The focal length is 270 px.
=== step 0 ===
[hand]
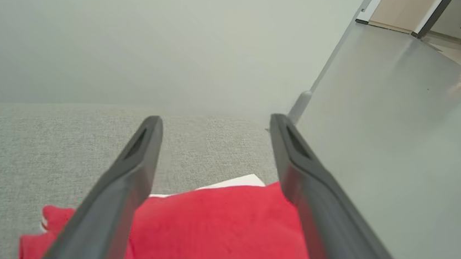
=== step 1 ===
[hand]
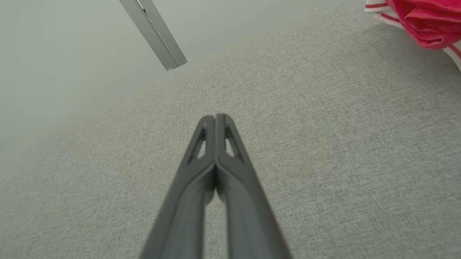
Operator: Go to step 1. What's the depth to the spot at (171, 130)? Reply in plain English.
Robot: About 0.31 m from the camera.
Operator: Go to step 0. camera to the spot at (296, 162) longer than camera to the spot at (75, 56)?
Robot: No.
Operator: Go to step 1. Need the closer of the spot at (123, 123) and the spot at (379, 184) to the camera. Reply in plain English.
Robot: That would be the spot at (379, 184).
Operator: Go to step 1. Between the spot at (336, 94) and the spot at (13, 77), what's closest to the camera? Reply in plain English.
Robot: the spot at (336, 94)
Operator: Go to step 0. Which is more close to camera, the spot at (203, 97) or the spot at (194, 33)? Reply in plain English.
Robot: The spot at (194, 33) is closer to the camera.
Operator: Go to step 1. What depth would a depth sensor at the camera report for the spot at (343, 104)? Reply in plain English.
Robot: Depth: 0.24 m.
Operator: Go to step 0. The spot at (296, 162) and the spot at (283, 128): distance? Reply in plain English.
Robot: It comes to 0.02 m.
